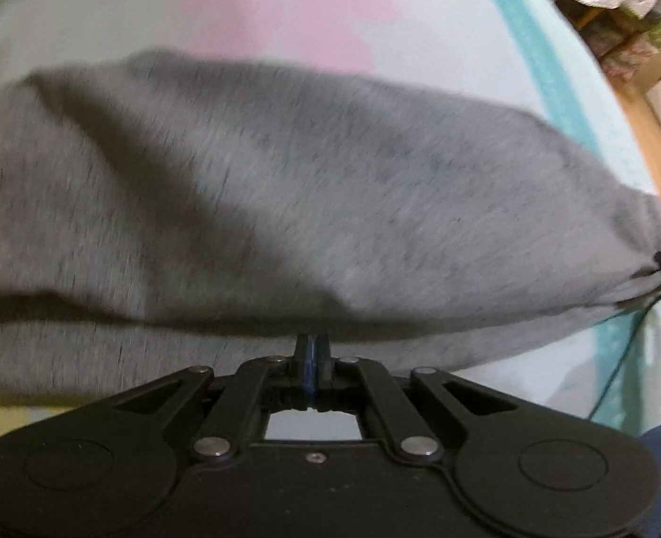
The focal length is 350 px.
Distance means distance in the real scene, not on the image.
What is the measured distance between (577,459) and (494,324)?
0.19 meters

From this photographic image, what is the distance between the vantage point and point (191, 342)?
0.17m

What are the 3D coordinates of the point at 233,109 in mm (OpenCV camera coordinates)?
(-63, -104, 205)

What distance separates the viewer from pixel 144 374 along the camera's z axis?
159 millimetres

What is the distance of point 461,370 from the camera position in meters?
0.21

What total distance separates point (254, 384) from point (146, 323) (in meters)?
0.11

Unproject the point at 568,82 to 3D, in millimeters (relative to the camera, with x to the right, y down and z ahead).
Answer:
(373, -283, 390)

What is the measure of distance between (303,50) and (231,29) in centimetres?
6.9

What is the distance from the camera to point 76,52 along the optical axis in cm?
20.0

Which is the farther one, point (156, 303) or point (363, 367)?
point (156, 303)

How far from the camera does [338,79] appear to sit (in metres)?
0.24

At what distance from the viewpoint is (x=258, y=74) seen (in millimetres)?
212

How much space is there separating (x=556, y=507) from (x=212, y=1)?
396mm

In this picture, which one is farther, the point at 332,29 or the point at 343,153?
the point at 332,29

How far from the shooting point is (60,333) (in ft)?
0.48

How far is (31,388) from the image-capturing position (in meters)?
0.13
